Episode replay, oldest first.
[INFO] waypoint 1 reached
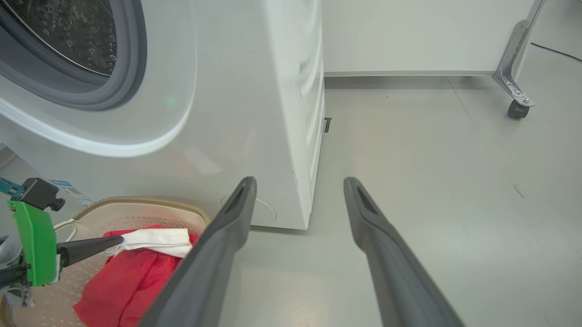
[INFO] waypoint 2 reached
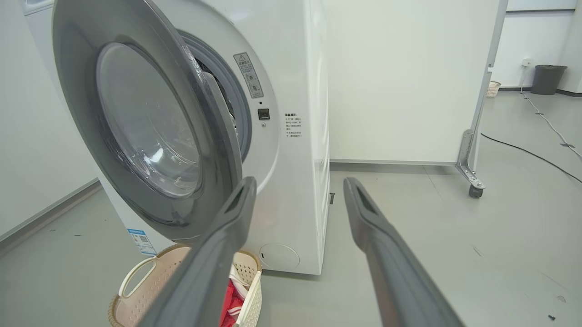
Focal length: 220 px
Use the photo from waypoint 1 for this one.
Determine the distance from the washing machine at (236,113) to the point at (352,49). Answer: approximately 63.7 centimetres
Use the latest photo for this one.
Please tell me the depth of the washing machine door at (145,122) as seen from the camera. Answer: approximately 49.2 centimetres
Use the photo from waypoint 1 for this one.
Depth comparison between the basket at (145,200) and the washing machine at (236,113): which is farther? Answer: the basket
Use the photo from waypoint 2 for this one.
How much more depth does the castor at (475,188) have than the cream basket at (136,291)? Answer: approximately 34.9 centimetres
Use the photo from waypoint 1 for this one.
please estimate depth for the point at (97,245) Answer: approximately 28.4 centimetres
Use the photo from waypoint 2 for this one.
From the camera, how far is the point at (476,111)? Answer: approximately 82.7 centimetres
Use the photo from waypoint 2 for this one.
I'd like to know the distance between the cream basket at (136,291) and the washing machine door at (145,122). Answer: approximately 36.5 centimetres
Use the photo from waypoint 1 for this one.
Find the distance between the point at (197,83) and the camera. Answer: approximately 22.6 centimetres
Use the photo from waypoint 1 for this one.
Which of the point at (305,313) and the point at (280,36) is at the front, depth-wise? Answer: the point at (280,36)
